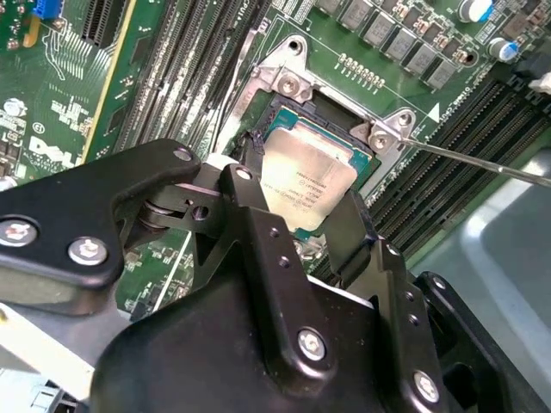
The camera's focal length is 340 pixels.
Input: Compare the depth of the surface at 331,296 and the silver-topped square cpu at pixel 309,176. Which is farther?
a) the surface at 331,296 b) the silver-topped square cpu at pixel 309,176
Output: b
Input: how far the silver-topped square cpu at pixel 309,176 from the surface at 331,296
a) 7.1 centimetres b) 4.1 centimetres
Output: a
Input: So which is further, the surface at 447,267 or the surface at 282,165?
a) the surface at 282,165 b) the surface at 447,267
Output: b
